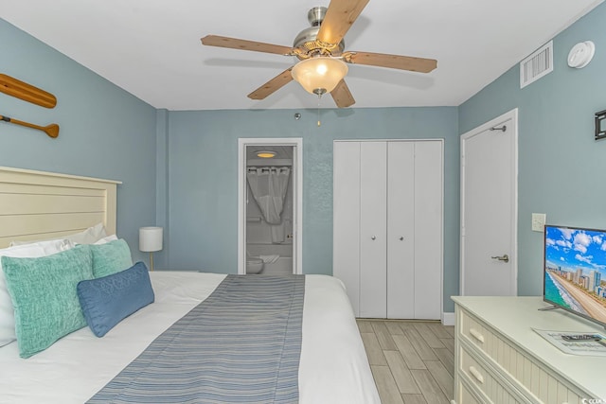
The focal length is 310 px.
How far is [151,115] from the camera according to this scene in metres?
3.54

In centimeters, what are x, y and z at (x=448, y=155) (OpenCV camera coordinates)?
(167, -53, 357)

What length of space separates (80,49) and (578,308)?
3510 millimetres

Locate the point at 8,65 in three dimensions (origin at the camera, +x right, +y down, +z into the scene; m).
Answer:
(-1.82, -0.84, 1.91)

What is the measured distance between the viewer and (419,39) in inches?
83.2

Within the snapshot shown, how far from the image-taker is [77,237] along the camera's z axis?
213 cm

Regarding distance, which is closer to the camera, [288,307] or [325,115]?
[288,307]

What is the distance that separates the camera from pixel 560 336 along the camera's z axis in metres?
1.43

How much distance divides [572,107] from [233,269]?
3387 millimetres

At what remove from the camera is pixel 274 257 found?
5441 millimetres

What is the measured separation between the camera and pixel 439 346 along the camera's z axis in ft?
9.77

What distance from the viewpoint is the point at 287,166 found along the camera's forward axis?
563cm

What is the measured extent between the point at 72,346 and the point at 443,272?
11.4 ft

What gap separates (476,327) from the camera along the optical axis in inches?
71.2

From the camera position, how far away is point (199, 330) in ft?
4.96

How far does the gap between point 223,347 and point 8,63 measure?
2.17m

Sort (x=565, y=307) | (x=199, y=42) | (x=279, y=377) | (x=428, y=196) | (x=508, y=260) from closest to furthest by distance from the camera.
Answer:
(x=279, y=377)
(x=565, y=307)
(x=199, y=42)
(x=508, y=260)
(x=428, y=196)

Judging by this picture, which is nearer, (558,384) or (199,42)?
(558,384)

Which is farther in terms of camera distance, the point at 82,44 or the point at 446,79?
the point at 446,79

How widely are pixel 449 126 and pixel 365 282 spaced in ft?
6.76

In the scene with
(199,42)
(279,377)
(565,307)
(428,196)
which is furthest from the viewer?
(428,196)

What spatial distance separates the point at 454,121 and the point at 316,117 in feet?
5.23

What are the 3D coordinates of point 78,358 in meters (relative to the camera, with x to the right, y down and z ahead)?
(-0.92, 0.64, 1.27)
